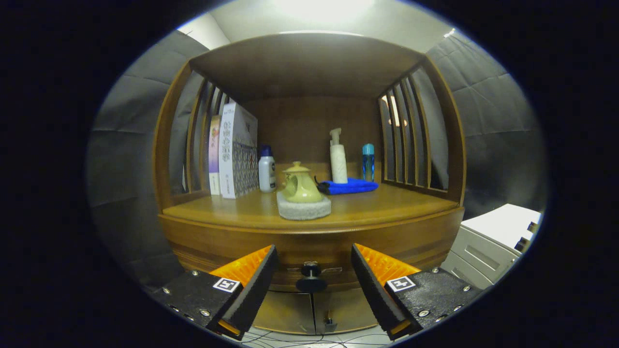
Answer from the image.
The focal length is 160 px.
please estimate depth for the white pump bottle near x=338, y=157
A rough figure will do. 44 cm
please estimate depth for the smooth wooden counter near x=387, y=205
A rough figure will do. 25 cm
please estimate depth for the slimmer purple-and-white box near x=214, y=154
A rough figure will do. 34 cm
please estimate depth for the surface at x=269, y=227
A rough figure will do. 18 cm
